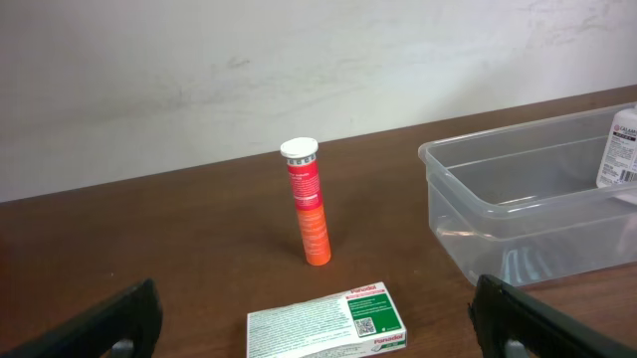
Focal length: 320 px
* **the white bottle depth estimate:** 36 centimetres.
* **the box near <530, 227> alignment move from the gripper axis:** Right by 16 centimetres / down by 7 centimetres.
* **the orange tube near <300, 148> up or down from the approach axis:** Down.
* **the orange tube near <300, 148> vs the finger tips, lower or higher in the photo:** Higher.
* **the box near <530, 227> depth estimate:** 24 centimetres.
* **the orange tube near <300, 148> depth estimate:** 29 centimetres.
